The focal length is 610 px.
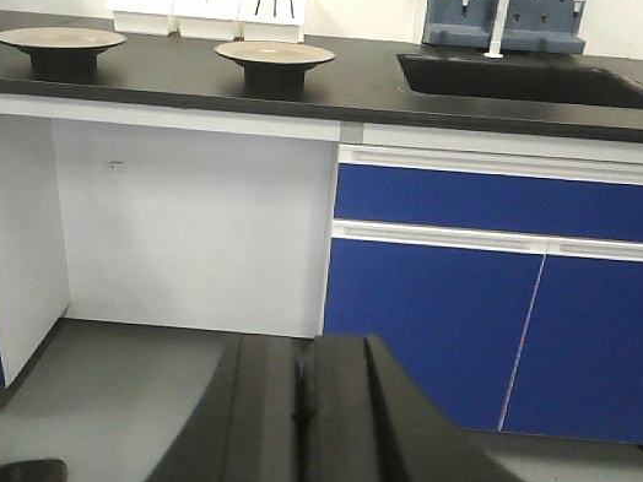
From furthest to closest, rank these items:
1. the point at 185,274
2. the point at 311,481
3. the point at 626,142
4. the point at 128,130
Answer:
the point at 185,274 → the point at 128,130 → the point at 626,142 → the point at 311,481

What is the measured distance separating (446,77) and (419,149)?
53.1 centimetres

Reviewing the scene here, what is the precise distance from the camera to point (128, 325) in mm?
1682

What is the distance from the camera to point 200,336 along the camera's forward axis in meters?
1.662

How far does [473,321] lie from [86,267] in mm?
996

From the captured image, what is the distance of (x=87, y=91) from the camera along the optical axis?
3.270 ft

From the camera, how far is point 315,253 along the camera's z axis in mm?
1550

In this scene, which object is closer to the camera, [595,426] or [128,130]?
[595,426]

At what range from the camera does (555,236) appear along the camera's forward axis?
1112 mm

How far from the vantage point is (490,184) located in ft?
3.512

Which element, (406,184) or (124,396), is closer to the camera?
(406,184)

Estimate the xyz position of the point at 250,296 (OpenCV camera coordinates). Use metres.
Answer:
(-0.188, 0.147, 1.615)

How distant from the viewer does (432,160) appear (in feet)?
3.447

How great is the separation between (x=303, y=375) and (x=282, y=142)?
133.9cm

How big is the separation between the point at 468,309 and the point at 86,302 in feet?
3.363

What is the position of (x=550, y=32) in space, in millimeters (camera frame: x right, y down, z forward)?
(599, -548, 1605)

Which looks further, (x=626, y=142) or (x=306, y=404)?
(x=626, y=142)

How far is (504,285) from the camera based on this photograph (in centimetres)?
115.6

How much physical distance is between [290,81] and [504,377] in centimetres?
71.9

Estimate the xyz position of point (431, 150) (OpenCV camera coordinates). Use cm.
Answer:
(18.8, -15.6, 104.2)

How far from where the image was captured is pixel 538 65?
147.8 centimetres

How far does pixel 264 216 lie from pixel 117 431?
0.591 metres

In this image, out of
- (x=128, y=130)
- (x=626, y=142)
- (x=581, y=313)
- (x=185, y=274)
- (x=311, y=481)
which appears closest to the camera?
(x=311, y=481)
